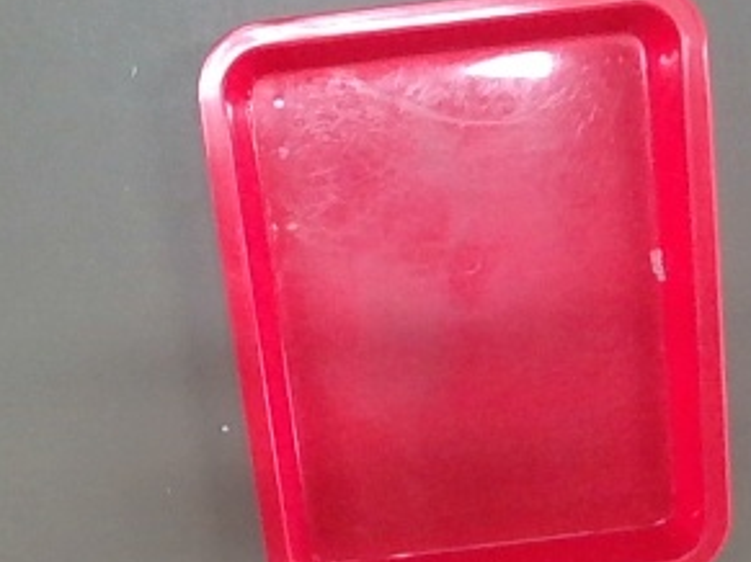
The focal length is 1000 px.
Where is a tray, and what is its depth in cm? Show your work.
Location: (470, 292)
Edge pixels: (232, 331), (718, 271)
Apparent span = sqrt((718 - 232)^2 + (331 - 271)^2) = 490 px
Real span: about 26.3 cm
Depth = focal length * real span / apparent span = 1000 * 26.3 / 490 = 53.7 cm
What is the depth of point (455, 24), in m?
0.514
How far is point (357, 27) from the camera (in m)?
0.511
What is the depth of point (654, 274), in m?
0.561
